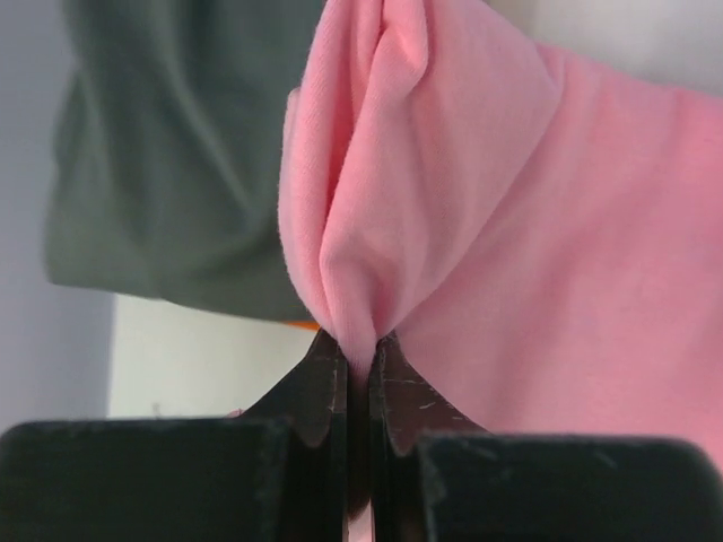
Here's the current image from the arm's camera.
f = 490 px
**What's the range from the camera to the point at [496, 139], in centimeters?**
14

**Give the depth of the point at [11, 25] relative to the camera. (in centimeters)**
34

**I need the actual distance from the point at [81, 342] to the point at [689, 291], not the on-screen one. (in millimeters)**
463

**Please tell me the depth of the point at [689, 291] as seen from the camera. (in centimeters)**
18

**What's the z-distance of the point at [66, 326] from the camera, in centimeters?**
43

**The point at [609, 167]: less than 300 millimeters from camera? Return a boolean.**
true

